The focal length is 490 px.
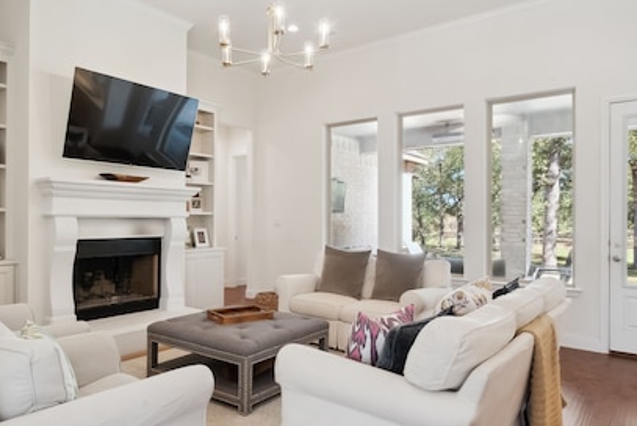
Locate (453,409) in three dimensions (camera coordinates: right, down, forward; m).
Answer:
(0.46, 0.68, 1.74)

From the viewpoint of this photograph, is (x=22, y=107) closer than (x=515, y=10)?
Yes

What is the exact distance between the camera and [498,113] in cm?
526

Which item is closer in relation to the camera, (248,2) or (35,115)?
(35,115)

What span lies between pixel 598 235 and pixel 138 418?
4324 millimetres

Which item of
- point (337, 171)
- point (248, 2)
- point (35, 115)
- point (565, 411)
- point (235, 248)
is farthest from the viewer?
point (235, 248)

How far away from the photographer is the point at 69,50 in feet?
13.8

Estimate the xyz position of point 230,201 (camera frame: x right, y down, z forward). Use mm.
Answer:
(-1520, -199, 8338)

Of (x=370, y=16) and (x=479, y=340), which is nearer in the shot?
(x=479, y=340)

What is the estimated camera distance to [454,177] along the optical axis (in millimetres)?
5532

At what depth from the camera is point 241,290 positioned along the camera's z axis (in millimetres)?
7730

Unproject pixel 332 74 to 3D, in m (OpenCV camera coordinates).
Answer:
(0.16, -1.74, 6.22)

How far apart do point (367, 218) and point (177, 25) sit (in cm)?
309

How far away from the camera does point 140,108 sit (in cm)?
458

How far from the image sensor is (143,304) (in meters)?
4.85

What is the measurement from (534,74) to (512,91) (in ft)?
0.77

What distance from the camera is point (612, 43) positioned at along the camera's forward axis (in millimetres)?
4544

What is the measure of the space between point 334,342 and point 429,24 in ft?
11.4

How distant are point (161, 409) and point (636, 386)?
3525 millimetres

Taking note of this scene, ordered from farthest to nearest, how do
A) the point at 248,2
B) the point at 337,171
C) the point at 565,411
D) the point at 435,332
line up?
the point at 337,171
the point at 248,2
the point at 565,411
the point at 435,332

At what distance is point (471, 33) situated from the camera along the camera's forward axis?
5.23m

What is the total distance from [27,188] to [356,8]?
11.4 ft

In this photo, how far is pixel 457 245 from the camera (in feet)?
17.9
